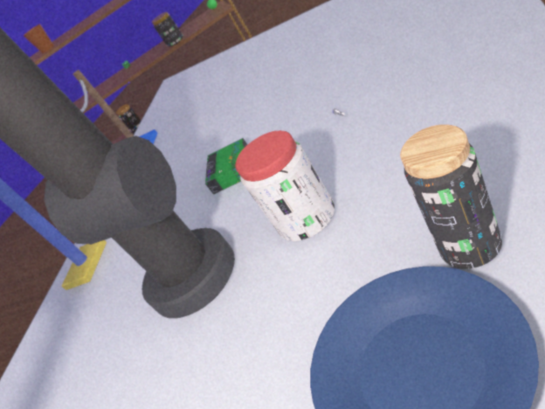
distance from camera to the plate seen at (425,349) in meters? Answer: Approximately 0.441 metres.
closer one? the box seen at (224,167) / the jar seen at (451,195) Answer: The jar.
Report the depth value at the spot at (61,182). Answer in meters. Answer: Approximately 0.523 metres.
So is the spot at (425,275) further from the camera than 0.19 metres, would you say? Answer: Yes.
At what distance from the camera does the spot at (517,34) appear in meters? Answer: Approximately 0.721 metres.
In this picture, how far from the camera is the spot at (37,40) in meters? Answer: Approximately 1.920 metres.
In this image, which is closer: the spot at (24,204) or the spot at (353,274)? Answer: The spot at (353,274).
